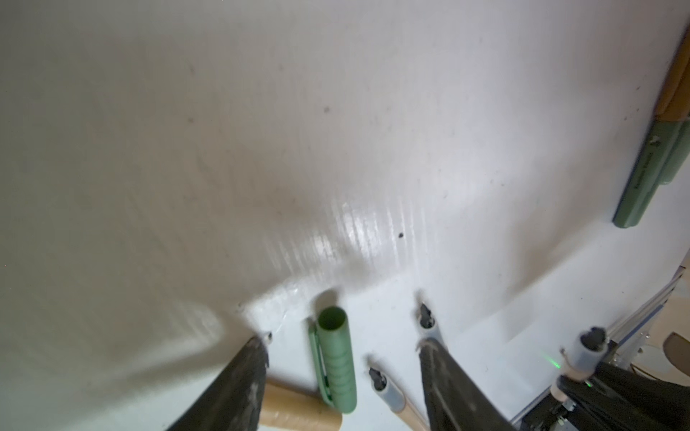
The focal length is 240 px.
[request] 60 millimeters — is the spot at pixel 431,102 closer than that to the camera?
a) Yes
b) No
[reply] b)
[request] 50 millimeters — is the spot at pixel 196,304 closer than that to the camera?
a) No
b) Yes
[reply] a)
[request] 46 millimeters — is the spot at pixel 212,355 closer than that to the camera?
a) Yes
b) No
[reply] b)
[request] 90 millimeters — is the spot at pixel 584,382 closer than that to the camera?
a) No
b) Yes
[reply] a)
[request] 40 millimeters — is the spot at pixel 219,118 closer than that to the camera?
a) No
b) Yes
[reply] a)
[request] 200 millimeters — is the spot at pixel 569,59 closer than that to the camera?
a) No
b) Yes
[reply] b)
